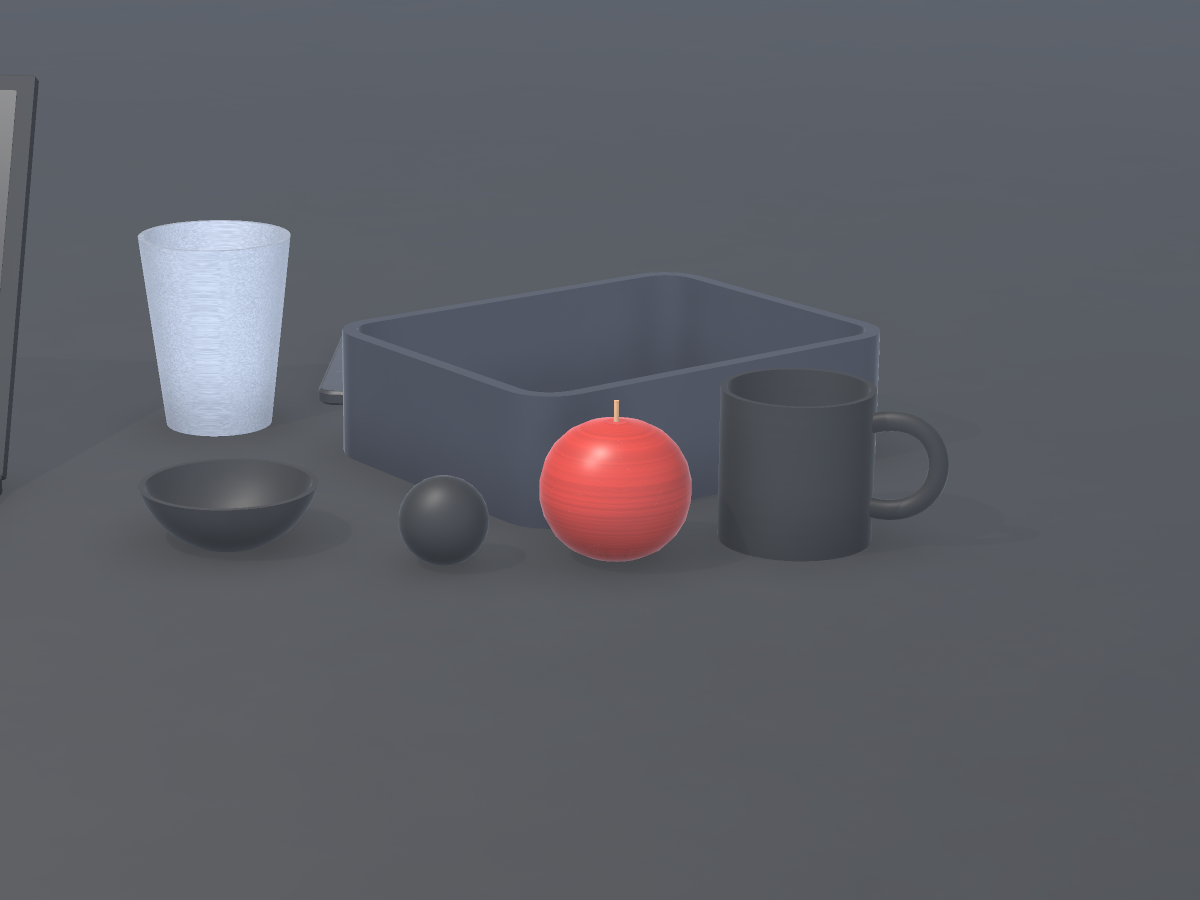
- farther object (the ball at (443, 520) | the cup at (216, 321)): the cup
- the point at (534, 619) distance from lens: 4.3 feet
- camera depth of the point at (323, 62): 9.4 feet
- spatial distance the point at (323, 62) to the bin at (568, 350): 4.3 feet
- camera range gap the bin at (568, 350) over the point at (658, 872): 2.0 feet
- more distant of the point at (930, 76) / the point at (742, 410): the point at (930, 76)
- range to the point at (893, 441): 5.2 feet
